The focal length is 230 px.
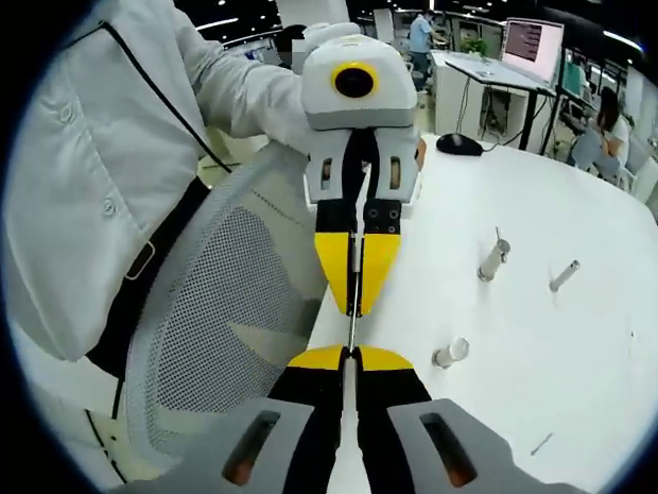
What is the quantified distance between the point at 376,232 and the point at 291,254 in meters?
0.21

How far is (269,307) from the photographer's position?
0.906 feet

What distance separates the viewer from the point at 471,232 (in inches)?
11.23

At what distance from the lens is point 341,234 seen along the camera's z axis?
0.13m

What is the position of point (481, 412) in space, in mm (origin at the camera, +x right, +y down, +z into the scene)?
(159, 178, 148)

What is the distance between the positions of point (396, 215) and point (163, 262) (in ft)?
0.69

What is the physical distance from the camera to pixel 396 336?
23.1 cm

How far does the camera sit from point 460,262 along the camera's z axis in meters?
0.26

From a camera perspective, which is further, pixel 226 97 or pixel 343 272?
pixel 226 97

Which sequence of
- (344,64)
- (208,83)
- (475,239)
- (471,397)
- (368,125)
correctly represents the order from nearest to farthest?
1. (344,64)
2. (368,125)
3. (471,397)
4. (208,83)
5. (475,239)

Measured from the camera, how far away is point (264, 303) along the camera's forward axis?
10.70 inches

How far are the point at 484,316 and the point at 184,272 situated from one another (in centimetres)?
33.8

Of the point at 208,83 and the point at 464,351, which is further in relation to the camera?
the point at 208,83

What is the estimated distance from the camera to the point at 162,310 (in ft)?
0.55

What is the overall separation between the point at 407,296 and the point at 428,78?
3507 mm

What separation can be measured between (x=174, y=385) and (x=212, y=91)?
346 millimetres

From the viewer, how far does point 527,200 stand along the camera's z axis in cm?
29.0

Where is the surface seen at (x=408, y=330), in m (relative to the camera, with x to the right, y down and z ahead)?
(0.089, 0.095, 0.231)

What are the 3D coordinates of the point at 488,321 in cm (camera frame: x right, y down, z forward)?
(18.8, 8.9, 20.8)

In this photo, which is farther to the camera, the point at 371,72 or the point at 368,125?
the point at 368,125

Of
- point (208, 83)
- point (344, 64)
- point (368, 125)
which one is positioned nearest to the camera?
point (344, 64)

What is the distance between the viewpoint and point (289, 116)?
0.23 metres
